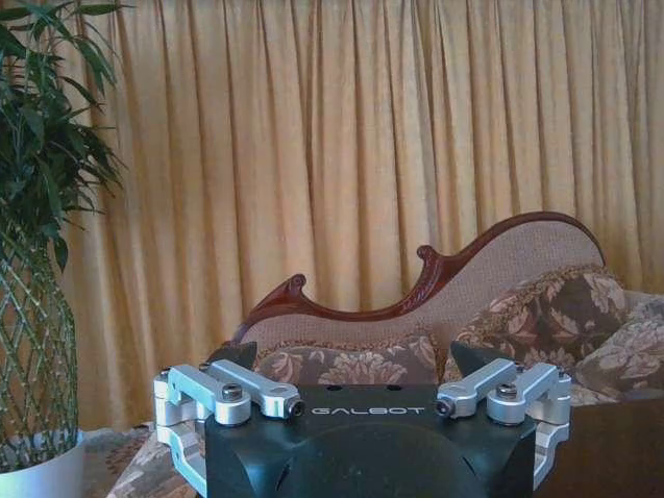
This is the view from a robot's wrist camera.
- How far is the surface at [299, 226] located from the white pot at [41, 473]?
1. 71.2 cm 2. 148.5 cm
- 2.
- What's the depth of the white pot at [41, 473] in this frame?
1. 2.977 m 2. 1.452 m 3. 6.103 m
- 2.
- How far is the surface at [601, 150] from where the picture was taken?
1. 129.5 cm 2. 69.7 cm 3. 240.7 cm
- 3.
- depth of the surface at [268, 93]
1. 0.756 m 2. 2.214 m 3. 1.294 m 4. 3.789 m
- 2.
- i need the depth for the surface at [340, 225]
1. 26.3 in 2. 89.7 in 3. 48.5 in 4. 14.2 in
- 2.
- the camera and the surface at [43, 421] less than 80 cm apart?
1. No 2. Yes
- 1.
